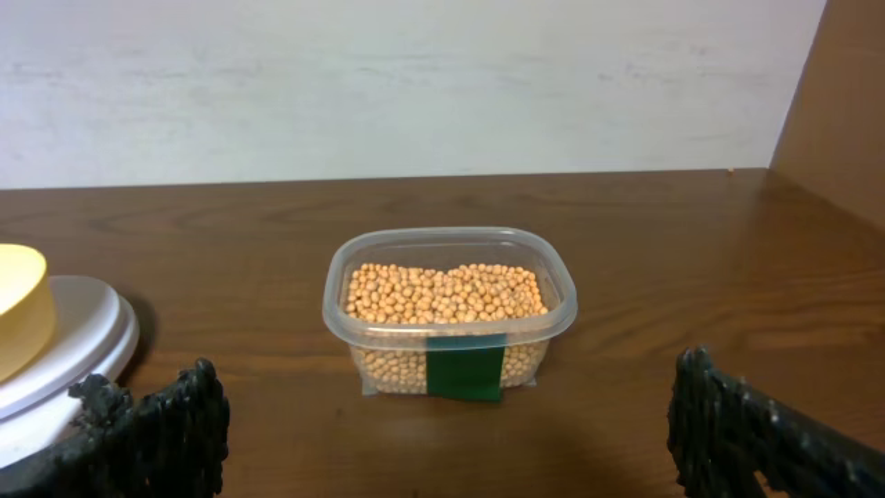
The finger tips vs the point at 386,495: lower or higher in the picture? higher
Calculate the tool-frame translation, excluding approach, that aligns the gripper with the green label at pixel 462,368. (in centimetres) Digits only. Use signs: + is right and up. [1.4, -11.1]
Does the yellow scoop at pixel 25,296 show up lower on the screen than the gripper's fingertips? no
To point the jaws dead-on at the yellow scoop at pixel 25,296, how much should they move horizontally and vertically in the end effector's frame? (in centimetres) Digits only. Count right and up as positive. [-23.8, -6.1]
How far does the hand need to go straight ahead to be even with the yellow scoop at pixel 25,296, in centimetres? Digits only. 14.7
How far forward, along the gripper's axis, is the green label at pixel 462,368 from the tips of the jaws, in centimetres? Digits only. 14.8
